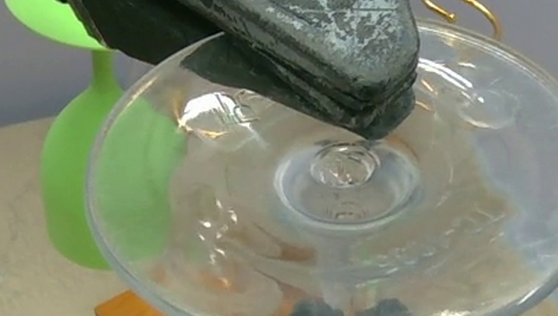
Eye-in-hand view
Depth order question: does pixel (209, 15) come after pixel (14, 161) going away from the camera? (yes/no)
no
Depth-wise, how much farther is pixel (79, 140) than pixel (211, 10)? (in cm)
24.4
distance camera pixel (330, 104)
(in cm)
9.5
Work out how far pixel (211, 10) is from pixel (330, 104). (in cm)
2.4
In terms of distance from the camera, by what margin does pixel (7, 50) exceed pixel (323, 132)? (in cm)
59.8
